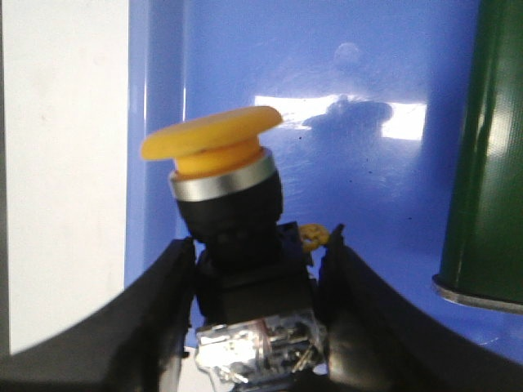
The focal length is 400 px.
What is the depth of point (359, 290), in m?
0.091
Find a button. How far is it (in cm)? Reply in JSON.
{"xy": [233, 237], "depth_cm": 10.7}
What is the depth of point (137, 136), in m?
0.258
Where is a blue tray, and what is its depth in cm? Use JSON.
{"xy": [327, 73], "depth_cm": 25.2}
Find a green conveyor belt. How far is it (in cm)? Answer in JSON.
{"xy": [482, 147], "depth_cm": 17.9}
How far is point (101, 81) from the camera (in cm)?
30.4
